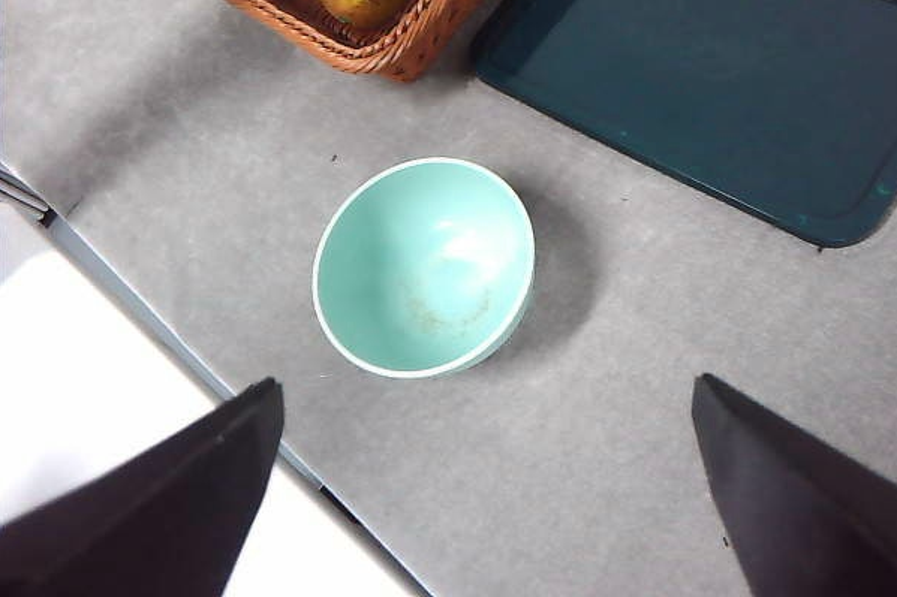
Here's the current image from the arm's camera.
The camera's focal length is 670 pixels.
Estimate the sideways and vertical offset of the dark flat tray seen at <716, 59> from the gripper's line of sight.
0.135 m right / 0.025 m up
to reach the bowl seen at <424, 268> do the jaws go right? (yes/no)
No
How far to go forward till I'm level with the bowl seen at <424, 268>?
0.261 m
